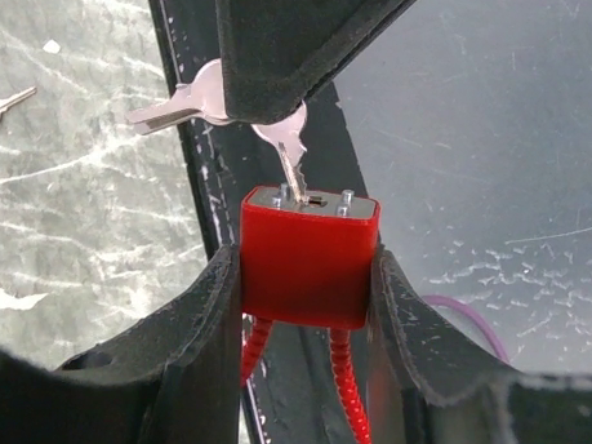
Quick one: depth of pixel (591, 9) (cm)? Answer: About 52.6 centimeters from the camera.
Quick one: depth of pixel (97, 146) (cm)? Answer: About 39.3 centimeters from the camera.
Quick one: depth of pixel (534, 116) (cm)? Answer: About 47.9 centimeters from the camera.
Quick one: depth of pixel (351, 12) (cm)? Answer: About 10.8 centimeters from the camera.
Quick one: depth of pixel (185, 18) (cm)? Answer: About 42.8 centimeters from the camera.
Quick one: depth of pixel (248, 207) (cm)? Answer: About 13.3 centimeters from the camera.
